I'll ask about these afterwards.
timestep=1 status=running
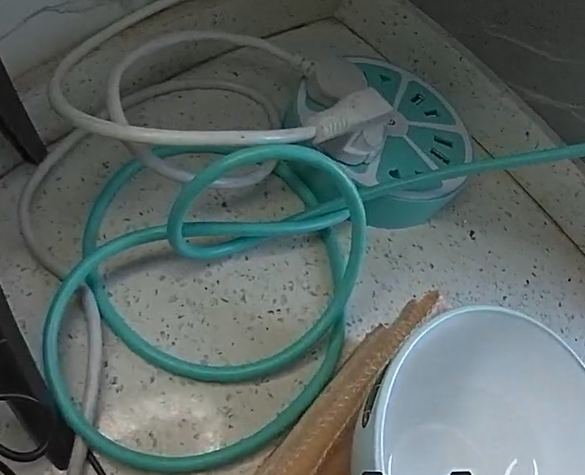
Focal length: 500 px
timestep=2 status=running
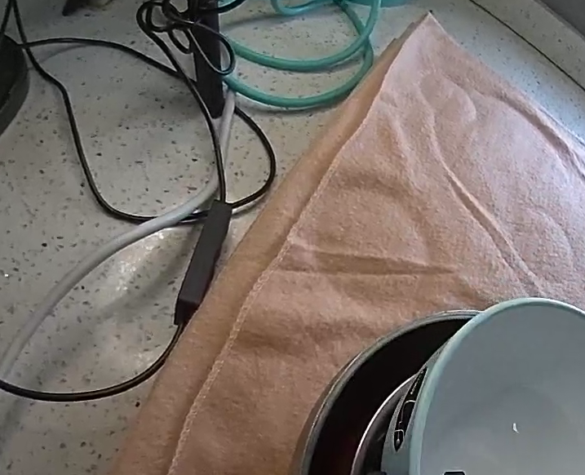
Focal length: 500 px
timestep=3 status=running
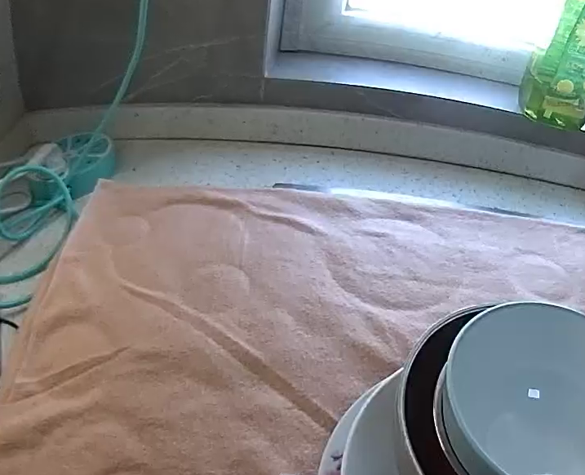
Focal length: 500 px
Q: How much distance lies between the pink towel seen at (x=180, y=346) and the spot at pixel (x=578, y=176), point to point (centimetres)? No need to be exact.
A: 56
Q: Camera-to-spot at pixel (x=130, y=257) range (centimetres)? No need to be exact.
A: 42
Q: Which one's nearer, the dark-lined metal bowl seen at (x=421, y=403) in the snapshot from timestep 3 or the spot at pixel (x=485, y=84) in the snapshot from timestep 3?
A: dark-lined metal bowl seen at (x=421, y=403) in the snapshot from timestep 3
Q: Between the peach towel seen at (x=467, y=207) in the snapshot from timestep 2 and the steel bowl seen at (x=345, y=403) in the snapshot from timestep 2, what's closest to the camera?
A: steel bowl
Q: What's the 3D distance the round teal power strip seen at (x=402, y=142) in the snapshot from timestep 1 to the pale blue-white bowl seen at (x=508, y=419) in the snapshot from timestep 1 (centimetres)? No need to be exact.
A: 17
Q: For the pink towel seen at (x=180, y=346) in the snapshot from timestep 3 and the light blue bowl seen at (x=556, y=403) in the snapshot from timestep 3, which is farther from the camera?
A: pink towel
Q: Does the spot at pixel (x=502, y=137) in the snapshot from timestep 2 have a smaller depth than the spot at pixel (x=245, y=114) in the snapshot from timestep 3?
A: Yes.
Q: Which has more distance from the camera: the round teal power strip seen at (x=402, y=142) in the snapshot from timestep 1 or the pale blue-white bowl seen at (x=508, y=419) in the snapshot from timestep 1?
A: round teal power strip
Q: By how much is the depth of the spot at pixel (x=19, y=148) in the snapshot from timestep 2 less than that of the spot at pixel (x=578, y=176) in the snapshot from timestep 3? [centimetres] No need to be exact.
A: 34
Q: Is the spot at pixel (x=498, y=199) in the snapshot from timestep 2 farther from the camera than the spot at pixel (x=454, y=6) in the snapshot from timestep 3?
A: No.
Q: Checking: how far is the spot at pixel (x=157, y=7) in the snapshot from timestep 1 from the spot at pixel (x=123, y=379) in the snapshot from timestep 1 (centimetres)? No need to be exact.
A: 19
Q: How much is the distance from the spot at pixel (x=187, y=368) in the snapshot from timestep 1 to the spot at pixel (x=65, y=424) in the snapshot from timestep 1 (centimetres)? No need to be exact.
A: 6
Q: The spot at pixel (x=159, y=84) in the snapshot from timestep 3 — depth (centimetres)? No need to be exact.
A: 63
